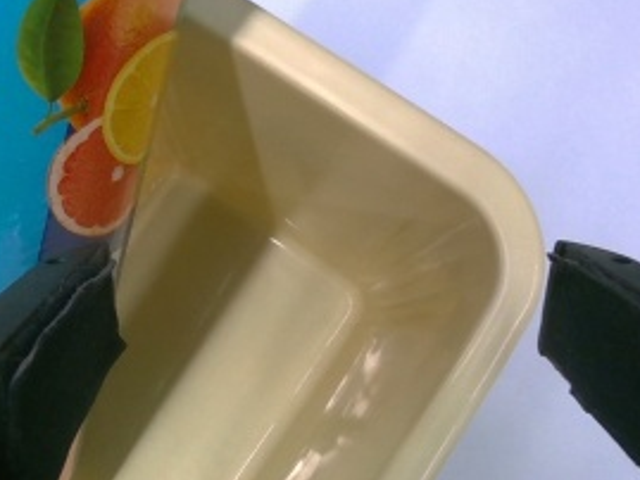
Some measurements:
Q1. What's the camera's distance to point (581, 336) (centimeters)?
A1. 9.0 cm

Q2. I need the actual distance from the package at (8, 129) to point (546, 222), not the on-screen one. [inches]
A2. 10.9 in

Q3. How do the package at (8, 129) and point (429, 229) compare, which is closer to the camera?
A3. the package at (8, 129)

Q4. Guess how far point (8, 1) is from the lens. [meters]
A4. 0.085 m

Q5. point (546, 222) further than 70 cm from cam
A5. no

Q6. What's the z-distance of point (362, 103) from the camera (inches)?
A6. 5.2 in

